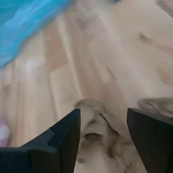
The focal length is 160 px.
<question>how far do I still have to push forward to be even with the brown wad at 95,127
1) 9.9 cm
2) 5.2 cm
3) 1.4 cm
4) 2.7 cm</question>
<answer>2) 5.2 cm</answer>
